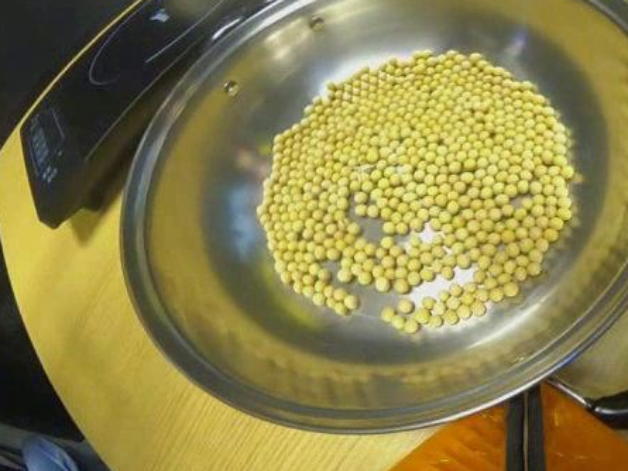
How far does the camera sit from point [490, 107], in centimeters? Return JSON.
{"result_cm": 20.0}

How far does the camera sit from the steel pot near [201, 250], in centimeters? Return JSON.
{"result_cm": 23.1}

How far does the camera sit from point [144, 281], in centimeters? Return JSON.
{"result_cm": 20.7}

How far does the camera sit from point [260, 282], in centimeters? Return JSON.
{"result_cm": 22.0}

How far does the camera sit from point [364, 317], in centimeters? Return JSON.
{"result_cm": 19.2}

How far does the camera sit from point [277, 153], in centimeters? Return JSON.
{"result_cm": 25.3}

